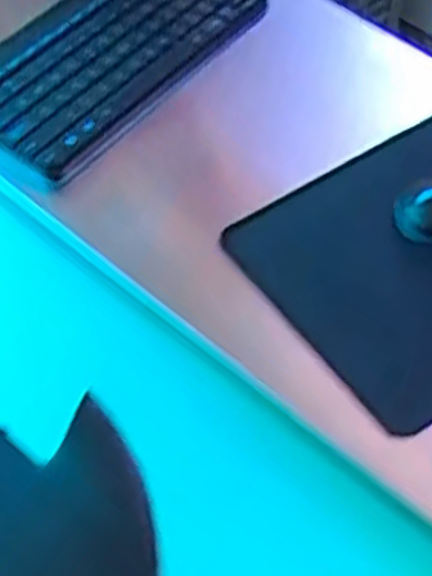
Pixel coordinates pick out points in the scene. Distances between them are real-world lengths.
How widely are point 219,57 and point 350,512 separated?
0.427 meters

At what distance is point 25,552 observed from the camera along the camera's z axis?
0.548 m

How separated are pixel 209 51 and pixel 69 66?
12.2 cm

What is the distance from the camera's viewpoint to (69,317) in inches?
25.98

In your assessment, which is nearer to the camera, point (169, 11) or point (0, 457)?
point (0, 457)

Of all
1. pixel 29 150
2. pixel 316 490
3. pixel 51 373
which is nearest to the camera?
pixel 316 490

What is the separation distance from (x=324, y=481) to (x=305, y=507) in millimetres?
21

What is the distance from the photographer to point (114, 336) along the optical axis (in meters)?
0.646

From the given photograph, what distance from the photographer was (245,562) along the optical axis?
542 millimetres

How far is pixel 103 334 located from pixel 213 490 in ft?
0.494

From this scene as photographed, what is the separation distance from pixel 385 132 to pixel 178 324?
1.037ft

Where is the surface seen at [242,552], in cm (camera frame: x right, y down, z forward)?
(1.7, 16.5, 54.5)

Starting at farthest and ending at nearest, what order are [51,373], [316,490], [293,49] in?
[293,49] → [51,373] → [316,490]

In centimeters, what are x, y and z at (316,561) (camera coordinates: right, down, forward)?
(6.2, 16.9, 53.8)

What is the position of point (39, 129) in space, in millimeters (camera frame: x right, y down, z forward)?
(-138, -124, 711)

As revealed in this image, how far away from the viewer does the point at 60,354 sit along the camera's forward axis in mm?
641

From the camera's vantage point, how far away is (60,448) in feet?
1.925

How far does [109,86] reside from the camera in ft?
2.436

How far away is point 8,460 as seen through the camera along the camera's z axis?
593 mm

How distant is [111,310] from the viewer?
0.656 m

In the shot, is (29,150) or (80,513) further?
(29,150)

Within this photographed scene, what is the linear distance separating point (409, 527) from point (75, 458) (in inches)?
8.69

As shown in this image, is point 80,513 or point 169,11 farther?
point 169,11
